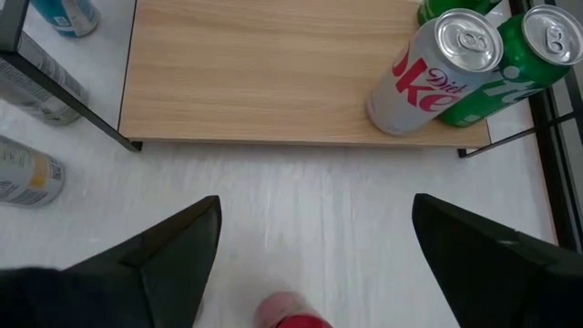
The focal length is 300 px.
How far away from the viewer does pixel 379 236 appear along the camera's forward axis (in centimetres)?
33.3

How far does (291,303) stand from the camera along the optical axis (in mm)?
244

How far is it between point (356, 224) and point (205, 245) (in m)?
0.269

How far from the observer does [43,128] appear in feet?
1.024

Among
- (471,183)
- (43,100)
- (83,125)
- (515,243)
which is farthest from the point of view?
(471,183)

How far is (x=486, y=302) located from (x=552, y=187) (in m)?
0.430

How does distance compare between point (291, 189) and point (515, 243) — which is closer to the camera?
point (515, 243)

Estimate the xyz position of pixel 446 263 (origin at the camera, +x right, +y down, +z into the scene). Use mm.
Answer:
(47, 30, 87)

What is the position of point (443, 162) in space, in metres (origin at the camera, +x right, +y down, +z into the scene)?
(0.197, 0.000, 0.373)

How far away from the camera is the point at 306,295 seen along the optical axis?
305mm

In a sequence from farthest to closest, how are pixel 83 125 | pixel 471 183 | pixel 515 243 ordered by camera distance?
1. pixel 471 183
2. pixel 83 125
3. pixel 515 243

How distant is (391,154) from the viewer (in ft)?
1.198

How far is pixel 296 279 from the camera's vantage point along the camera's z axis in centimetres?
30.7

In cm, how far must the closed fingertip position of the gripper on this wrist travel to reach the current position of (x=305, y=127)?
20.0

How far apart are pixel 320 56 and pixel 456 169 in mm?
224

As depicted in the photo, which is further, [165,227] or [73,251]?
[73,251]

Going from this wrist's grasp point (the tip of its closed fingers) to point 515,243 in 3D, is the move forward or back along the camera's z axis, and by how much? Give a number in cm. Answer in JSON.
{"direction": "back", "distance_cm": 4.2}

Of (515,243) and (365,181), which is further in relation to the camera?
(365,181)

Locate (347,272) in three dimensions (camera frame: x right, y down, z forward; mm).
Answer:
(64, 118, 317)

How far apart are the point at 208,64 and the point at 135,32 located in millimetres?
84

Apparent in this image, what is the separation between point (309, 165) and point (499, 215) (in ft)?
0.809

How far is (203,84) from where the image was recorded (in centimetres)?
30.0

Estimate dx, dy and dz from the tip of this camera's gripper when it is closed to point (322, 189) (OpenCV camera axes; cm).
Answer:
(2.8, 1.2, 23.1)

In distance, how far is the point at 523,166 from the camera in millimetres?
389

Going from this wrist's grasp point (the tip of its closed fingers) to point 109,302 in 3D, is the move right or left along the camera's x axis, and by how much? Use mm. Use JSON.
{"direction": "left", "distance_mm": 41}

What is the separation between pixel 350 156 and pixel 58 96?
282mm

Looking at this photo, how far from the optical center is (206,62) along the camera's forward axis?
0.308 m
